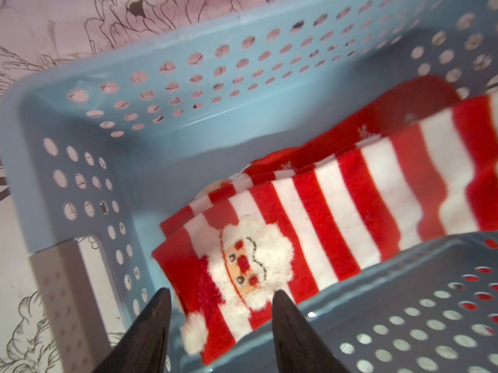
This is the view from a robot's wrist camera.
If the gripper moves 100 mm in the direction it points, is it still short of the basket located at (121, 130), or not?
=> no
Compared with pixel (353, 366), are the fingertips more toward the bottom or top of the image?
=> top
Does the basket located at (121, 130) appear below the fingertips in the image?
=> no
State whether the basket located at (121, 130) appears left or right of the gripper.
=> left
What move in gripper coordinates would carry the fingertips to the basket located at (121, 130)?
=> left by 67 mm, then up by 54 mm, then forward by 78 mm
